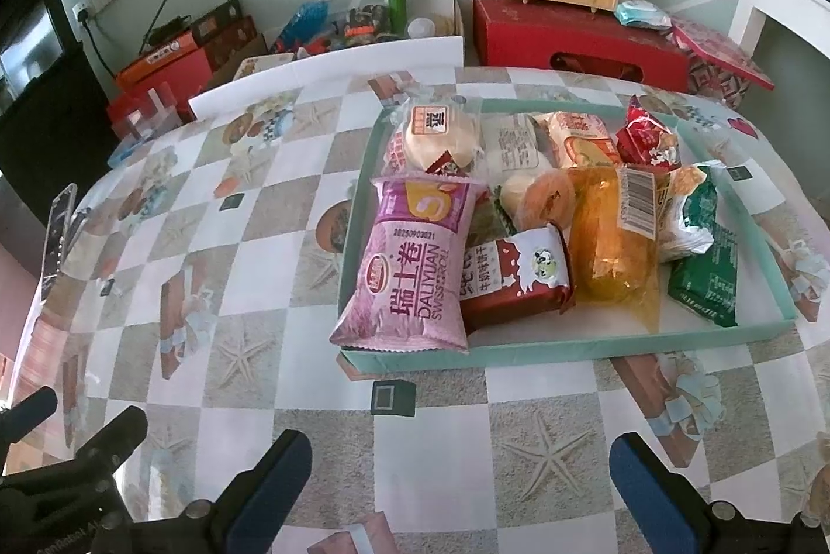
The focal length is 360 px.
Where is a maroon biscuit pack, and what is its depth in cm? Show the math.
Location: (519, 278)
Edge pixels: (503, 238), (524, 318)
Apparent size = √((524 - 503)² + (318 - 238)²) = 83 px
Physical size ≈ 4.3 cm
Distance from the camera = focal length · physical size / apparent size = 360 · 4.3 / 83 = 18.7 cm
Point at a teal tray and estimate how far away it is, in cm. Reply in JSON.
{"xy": [568, 351], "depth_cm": 18.4}
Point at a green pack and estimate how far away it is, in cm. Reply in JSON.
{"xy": [705, 278], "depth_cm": 18.3}
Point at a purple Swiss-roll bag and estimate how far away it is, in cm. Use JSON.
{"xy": [413, 272], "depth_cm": 15.8}
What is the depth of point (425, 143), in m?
0.224
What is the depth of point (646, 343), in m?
0.180
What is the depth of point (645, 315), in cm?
19.0
